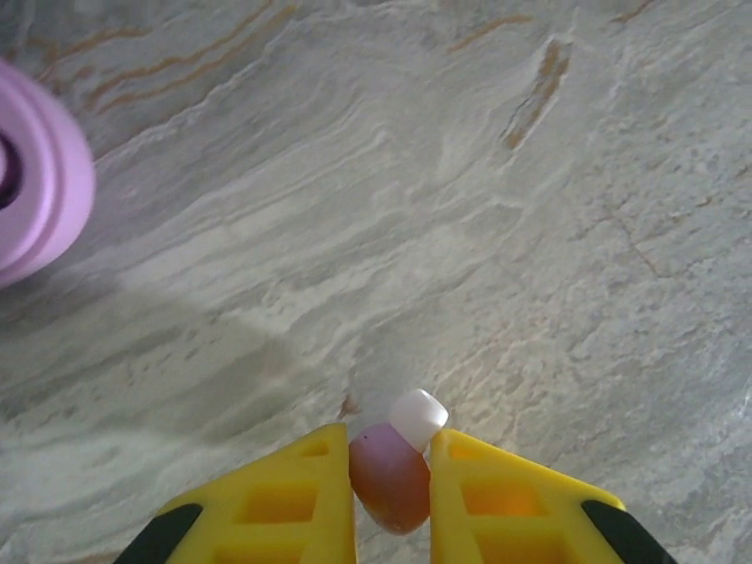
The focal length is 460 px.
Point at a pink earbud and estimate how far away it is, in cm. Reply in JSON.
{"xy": [394, 482], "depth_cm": 8.2}
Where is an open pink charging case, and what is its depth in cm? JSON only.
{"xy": [41, 176], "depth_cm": 7.2}
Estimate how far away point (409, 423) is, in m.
0.089
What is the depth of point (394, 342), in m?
0.100
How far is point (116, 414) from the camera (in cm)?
9.7
